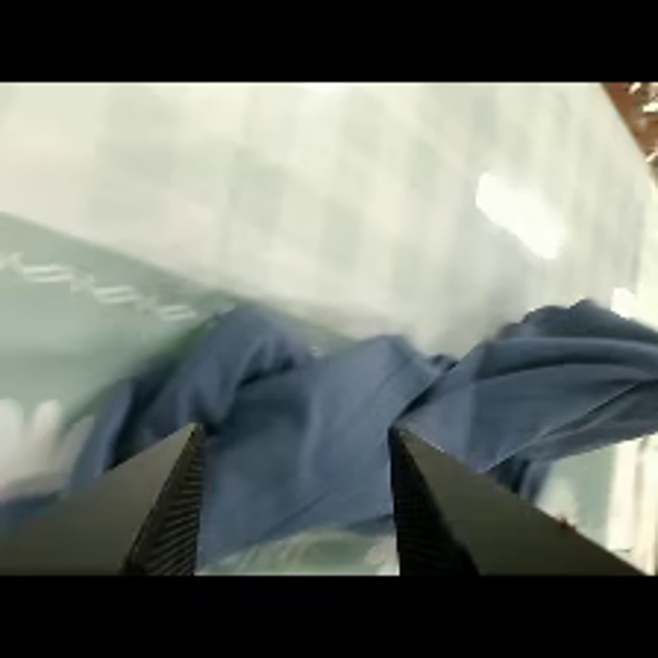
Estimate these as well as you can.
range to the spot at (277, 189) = 387 mm.
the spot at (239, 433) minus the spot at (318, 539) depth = -90 mm.
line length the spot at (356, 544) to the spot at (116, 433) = 216 mm.
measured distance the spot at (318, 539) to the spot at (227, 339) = 156 mm.
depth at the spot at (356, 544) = 467 mm.
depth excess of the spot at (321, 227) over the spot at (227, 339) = 68 mm.
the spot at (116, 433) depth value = 313 mm.
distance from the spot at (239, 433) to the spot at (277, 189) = 136 mm.
